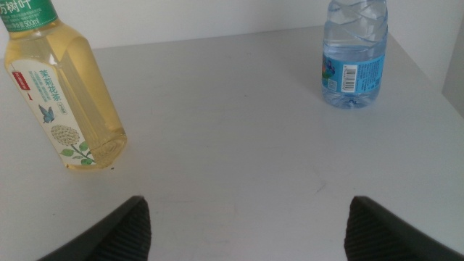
Given the gripper's current pointing direction, how far ahead of the fingertips is the bottle near x=51, y=64?
Answer: About 17.3 cm.
How big is the sideways gap from the hand to the bottle near x=51, y=64, and which way?
Answer: 15.7 cm left.
Is the bottle near x=51, y=64 higher or lower than the gripper's aim point in the wrist camera, and by what distance?
Answer: 2.8 cm up.
